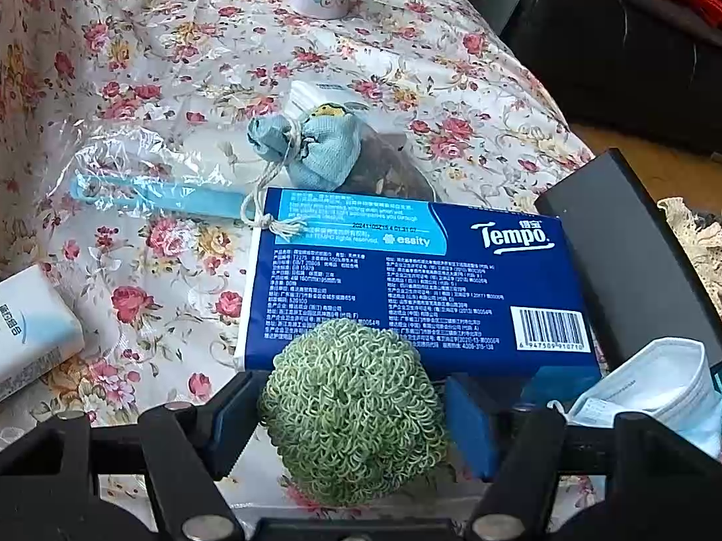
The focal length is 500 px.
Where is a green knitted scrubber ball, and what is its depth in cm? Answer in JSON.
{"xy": [355, 411], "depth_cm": 12.5}
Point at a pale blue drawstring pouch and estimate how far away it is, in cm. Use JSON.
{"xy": [322, 148], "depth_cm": 22.1}
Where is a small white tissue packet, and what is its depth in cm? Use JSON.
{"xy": [8, 337], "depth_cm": 18.4}
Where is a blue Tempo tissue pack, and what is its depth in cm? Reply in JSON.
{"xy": [418, 287], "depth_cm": 19.9}
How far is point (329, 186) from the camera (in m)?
0.229
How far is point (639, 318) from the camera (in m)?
0.245
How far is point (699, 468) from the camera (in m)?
0.066
